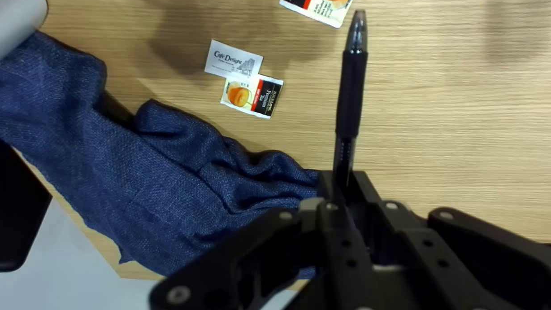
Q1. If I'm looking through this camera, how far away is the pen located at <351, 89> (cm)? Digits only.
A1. 14.2

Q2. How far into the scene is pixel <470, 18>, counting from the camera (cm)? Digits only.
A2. 30.9

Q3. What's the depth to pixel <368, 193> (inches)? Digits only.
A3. 5.6

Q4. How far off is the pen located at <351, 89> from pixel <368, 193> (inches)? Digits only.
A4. 1.8

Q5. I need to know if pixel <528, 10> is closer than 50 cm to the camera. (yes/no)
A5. Yes.

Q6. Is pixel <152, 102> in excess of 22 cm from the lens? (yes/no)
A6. Yes.

